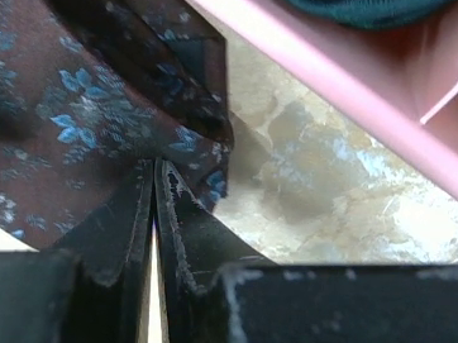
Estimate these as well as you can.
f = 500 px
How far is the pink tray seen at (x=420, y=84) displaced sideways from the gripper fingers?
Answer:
Approximately 4.9 cm to the right.
